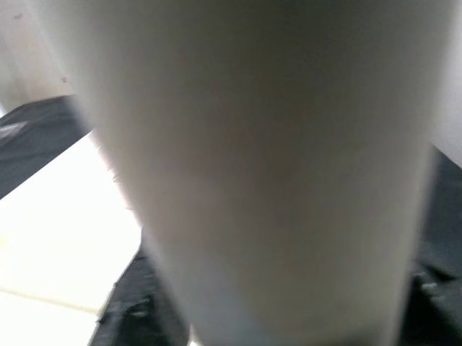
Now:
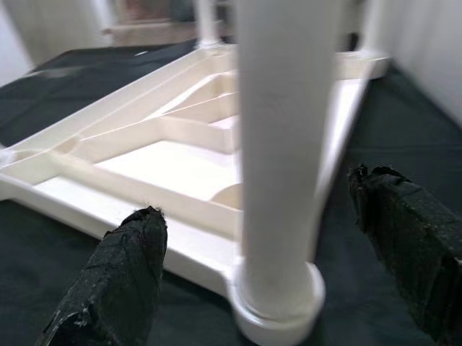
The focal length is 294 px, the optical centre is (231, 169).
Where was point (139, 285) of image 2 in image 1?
on the gripper
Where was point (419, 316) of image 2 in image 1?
on the gripper
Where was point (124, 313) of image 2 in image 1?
on the gripper
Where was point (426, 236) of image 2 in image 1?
on the gripper
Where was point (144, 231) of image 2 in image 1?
on the gripper
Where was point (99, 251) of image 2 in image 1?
on the gripper
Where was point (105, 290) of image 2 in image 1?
on the gripper
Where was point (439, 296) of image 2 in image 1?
on the gripper
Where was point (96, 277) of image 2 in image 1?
on the gripper
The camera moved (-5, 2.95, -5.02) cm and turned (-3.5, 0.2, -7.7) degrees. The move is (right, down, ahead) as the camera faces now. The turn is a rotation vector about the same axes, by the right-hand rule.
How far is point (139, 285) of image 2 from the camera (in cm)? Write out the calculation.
In image 1: it moves with the camera, so can't triangulate
Depth by eye ≈ 7.5 cm
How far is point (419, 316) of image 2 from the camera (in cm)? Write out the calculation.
In image 1: it moves with the camera, so can't triangulate
Depth by eye ≈ 6.8 cm
